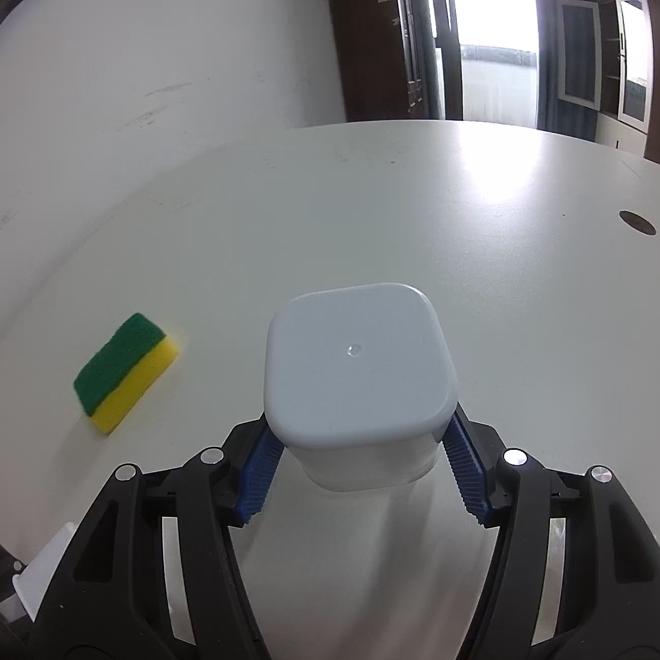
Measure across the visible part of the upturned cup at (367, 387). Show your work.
Actual size ~ 5.3 cm
Edge pixels: (263, 402), (455, 375)
Size in pixels = sqrt((455 - 263)**2 + (402 - 375)**2) = 194 px
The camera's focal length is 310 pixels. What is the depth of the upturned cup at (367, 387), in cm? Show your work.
Depth = focal length * actual size / size in pixels = 310 * 5.3 / 194 = 8.5 cm
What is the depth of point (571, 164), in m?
0.42
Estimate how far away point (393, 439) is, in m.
0.07
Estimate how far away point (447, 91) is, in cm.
232.4
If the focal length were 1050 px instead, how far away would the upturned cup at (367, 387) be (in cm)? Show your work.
Depth = focal length * actual size / size in pixels = 1050 * 5.3 / 194 = 28.7 cm
